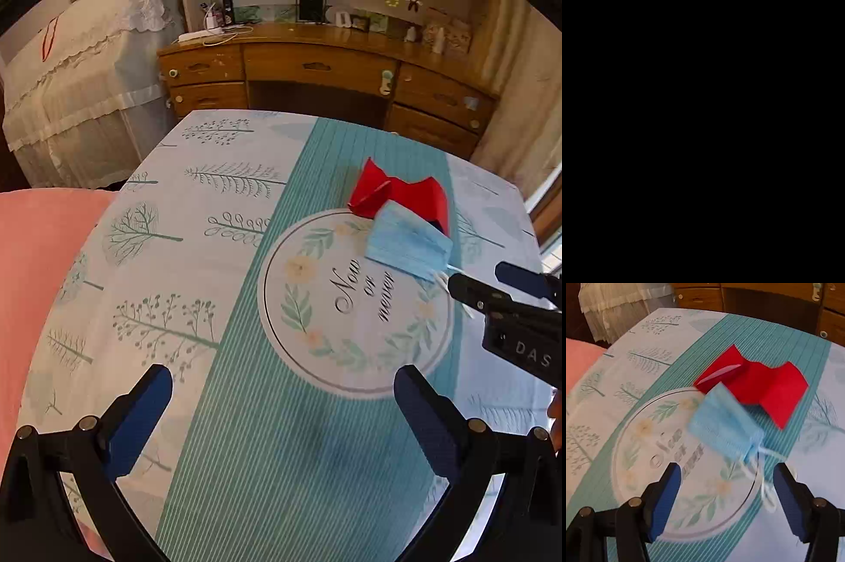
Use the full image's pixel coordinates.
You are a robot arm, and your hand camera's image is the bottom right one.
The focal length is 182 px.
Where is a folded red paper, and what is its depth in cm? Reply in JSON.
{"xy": [765, 387], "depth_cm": 21.6}
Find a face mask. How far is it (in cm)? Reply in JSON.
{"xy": [725, 426], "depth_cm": 19.9}
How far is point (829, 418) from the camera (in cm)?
21.0
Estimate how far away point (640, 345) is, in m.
0.35
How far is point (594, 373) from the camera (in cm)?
33.1
